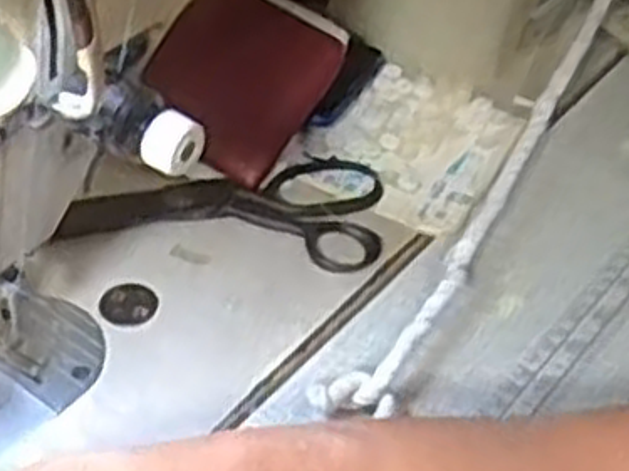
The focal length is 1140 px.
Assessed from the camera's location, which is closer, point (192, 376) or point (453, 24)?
point (192, 376)

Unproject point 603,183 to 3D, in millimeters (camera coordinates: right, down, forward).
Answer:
(143, -26, 576)

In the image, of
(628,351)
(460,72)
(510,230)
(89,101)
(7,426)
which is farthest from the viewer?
(460,72)

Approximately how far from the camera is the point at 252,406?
1.481ft

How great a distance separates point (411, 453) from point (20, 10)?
17.5cm

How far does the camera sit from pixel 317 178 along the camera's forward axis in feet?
1.798

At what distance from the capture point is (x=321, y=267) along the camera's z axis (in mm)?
508

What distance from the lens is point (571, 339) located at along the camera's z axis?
488mm

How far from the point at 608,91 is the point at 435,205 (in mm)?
138

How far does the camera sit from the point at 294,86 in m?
0.555

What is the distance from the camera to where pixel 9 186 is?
14.31 inches

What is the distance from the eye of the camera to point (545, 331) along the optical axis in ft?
1.609

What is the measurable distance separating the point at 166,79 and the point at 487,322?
0.188 m

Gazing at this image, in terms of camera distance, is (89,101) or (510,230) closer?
(89,101)

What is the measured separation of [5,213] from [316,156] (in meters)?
0.213

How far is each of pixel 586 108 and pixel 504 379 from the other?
19.5 cm

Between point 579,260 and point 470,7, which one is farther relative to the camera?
point 470,7

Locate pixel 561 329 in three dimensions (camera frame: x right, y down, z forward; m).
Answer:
(0.104, 0.040, 0.493)

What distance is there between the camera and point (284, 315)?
48.3 centimetres

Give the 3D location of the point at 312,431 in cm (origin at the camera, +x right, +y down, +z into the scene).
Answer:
(-0.1, 6.0, 35.2)

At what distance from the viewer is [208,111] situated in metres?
0.541

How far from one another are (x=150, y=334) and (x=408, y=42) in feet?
0.712

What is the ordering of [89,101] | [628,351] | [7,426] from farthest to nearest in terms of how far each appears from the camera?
[628,351] → [7,426] → [89,101]
